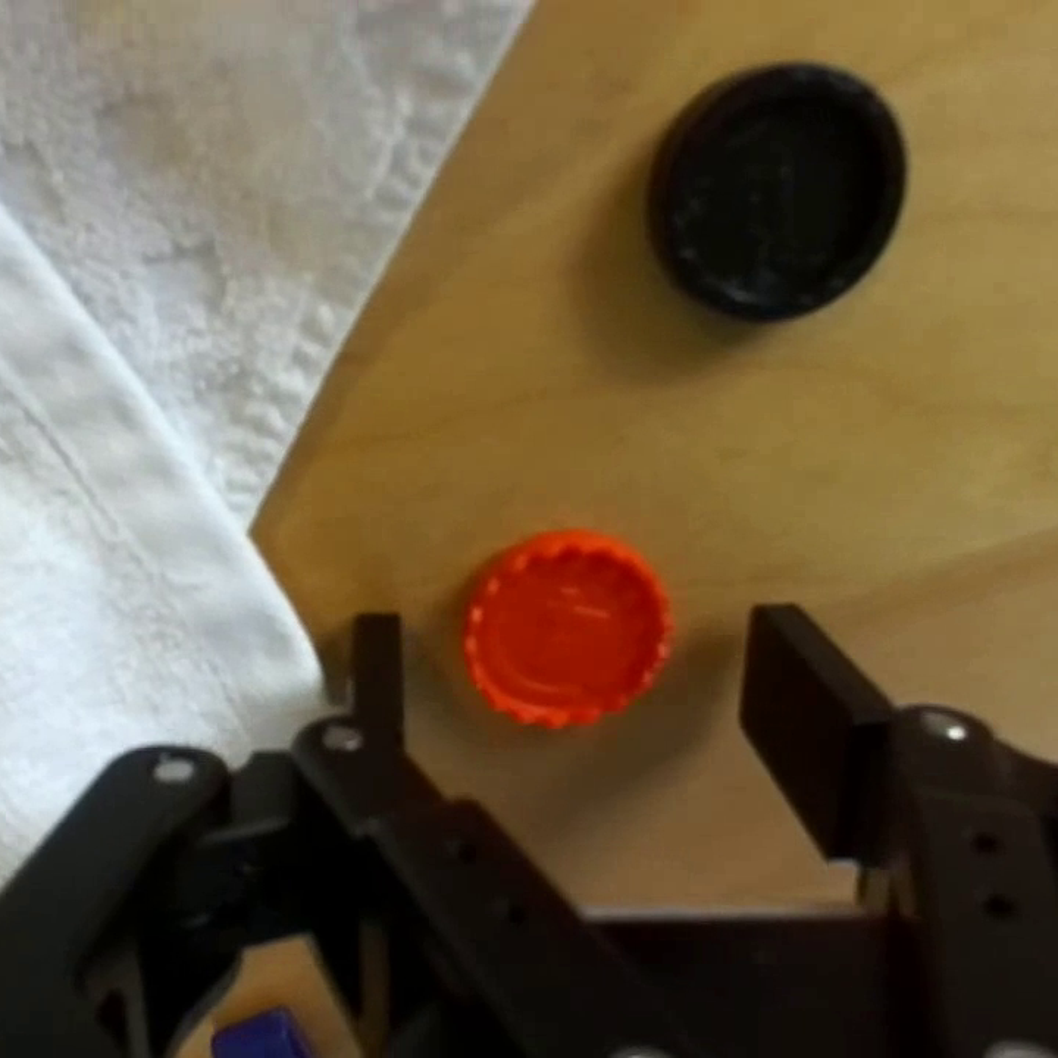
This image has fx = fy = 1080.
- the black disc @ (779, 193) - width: 31 millimeters.
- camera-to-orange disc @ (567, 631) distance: 162 millimeters.
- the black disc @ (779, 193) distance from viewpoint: 134 millimeters.
